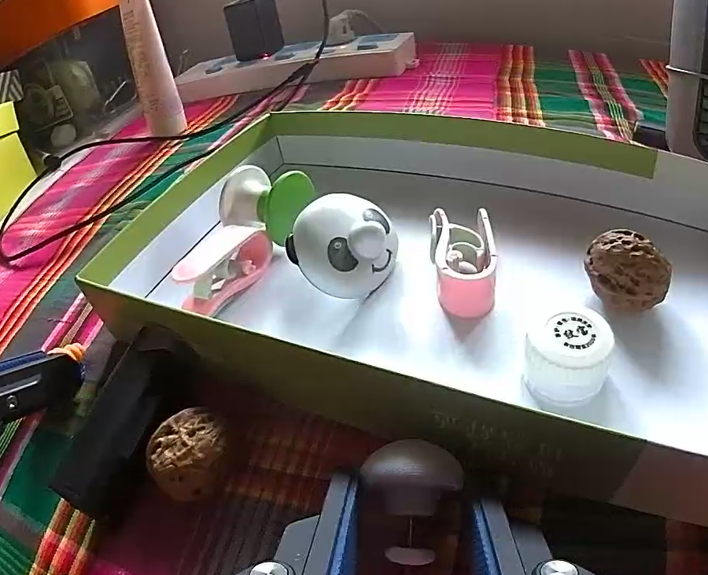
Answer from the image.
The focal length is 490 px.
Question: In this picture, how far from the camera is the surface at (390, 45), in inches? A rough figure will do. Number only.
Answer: 16

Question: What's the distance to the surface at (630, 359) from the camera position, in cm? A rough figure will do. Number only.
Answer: 14

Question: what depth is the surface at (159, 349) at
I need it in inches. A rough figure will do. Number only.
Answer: 6

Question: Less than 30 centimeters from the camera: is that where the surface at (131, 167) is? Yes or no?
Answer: no

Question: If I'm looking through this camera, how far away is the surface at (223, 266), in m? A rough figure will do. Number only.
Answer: 0.19

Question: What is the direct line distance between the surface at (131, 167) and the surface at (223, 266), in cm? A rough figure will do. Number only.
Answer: 23

